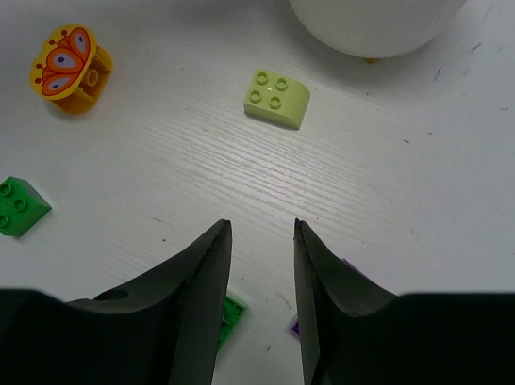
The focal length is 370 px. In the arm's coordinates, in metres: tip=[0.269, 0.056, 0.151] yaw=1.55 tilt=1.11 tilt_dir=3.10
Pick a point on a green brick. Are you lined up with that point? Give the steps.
Green brick: at (14, 206)
Spot straight below the gripper: (263, 249)
Gap right in the picture ≈ -0.181 m
Gap up in the picture ≈ 0.027 m
Picture right, in the arm's axes = (cos(yaw), sin(yaw)) = (cos(1.55), sin(1.55)) = (0.021, 1.000)
Picture up, in the arm's axes = (-sin(yaw), cos(yaw)) = (-1.000, 0.021)
Move = gap right · picture right + gap up · picture up = -0.181 · (0.021, 1.000) + 0.027 · (-1.000, 0.021) = (-0.031, -0.180) m
Target = tip + move = (0.269, 0.056) + (-0.031, -0.180) = (0.238, -0.124) m
Distance to move = √((-0.031)² + (-0.180)²) = 0.183 m
Lined up (within 0.02 m)? 0.183 ≥ 0.02, so no
